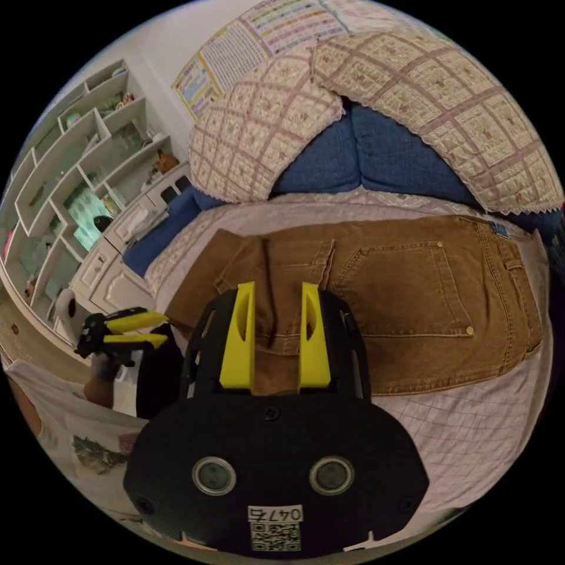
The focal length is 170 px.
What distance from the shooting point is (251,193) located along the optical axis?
2.187 ft

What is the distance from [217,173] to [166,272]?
574mm

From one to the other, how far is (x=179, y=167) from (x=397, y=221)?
71.17 inches

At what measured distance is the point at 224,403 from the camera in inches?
1.84

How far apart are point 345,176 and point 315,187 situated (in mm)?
117

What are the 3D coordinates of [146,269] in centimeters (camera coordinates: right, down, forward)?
(-97.0, -12.8, 92.3)

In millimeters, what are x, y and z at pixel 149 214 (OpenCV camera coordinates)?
(-929, -499, 843)

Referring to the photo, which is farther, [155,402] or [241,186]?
[241,186]

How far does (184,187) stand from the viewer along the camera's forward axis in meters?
1.260

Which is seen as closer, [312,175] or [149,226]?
[312,175]

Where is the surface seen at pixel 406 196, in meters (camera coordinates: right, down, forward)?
(0.366, -0.271, 0.370)

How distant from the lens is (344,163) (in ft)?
1.414

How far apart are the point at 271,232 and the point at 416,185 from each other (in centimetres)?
45.6

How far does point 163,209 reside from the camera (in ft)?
2.992

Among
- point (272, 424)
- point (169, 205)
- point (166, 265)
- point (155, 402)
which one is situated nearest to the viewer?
point (272, 424)

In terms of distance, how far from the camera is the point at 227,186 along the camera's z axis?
2.319 feet

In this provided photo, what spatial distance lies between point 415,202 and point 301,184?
0.388 meters

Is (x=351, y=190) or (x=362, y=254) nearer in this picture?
(x=362, y=254)

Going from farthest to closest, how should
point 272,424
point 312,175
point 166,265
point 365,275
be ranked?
point 166,265, point 312,175, point 365,275, point 272,424

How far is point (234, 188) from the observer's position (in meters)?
0.695

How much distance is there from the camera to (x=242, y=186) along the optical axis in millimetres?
662

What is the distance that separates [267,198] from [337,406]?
2.428 feet

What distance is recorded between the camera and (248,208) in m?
0.702
